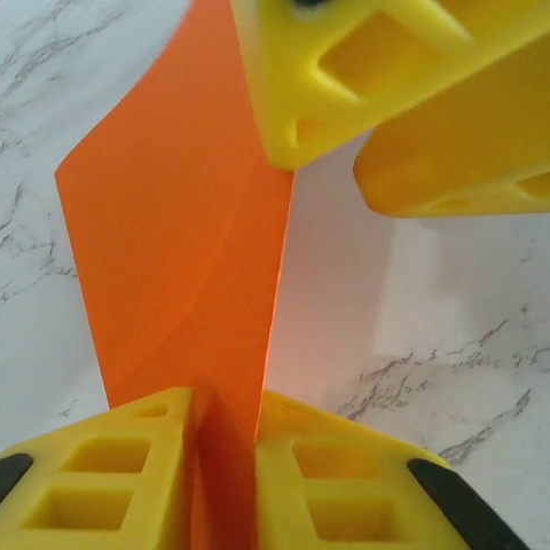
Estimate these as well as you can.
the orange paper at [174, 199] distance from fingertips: 64 mm.
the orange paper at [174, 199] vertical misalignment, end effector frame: Up: 26 mm.
